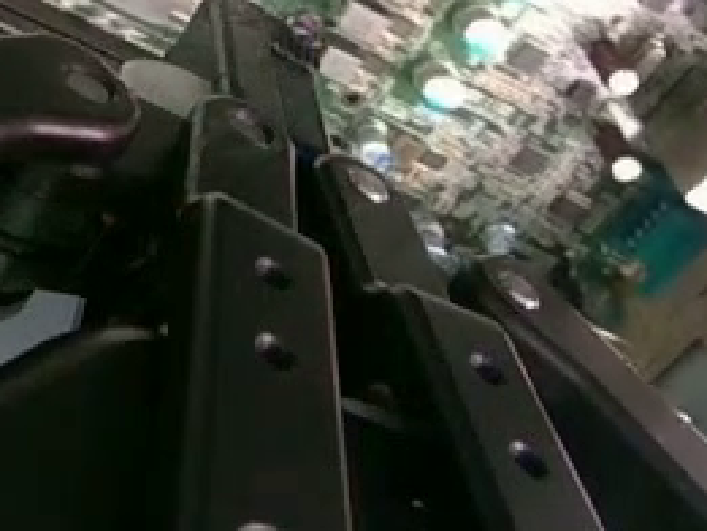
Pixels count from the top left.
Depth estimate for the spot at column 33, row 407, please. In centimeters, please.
Roughly 7.6 cm

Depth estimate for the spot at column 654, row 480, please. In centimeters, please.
Roughly 10.7 cm

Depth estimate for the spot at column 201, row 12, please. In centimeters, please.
Roughly 15.2 cm

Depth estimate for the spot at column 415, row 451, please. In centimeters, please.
Roughly 9.4 cm

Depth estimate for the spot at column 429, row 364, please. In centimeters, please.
Roughly 9.7 cm

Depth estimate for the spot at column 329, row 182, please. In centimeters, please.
Roughly 12.5 cm

